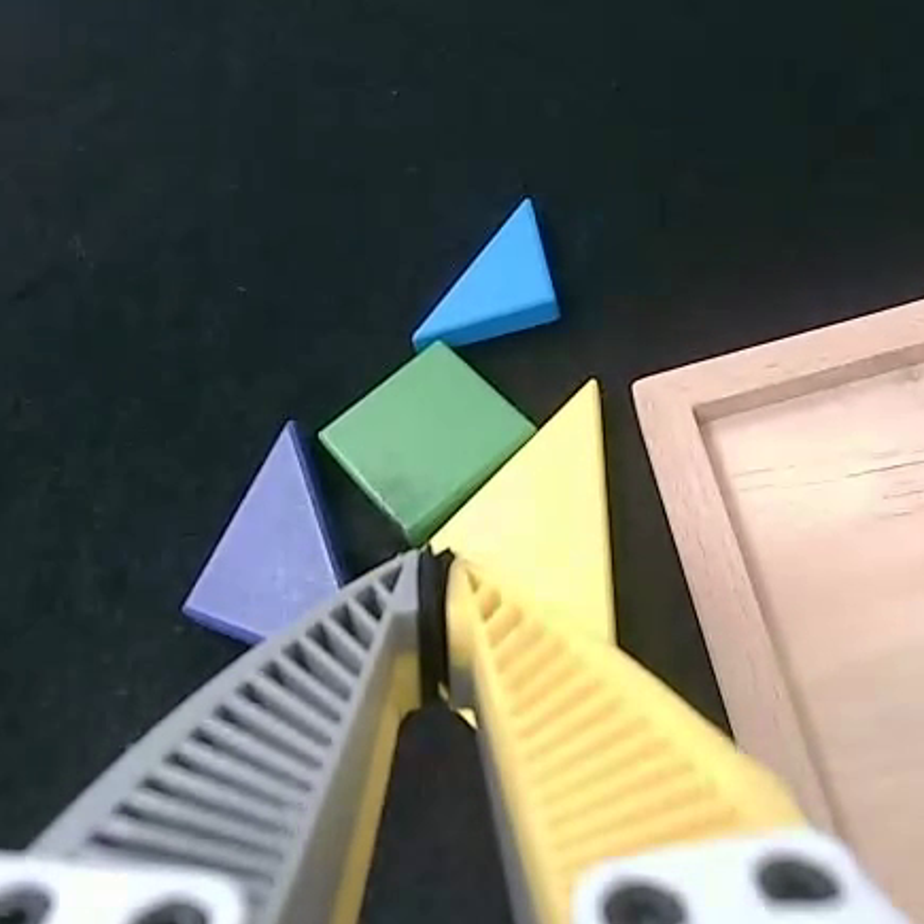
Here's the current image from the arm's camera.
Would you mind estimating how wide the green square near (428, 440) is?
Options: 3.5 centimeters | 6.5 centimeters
3.5 centimeters
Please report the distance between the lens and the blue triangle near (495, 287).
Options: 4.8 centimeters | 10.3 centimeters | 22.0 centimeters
22.0 centimeters
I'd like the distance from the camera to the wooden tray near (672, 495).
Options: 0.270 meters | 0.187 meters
0.187 meters
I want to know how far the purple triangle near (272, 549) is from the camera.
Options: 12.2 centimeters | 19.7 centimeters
19.7 centimeters
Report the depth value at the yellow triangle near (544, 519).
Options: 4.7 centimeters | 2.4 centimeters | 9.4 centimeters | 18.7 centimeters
18.7 centimeters
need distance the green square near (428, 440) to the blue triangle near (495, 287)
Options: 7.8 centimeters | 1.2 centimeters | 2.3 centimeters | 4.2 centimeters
4.2 centimeters
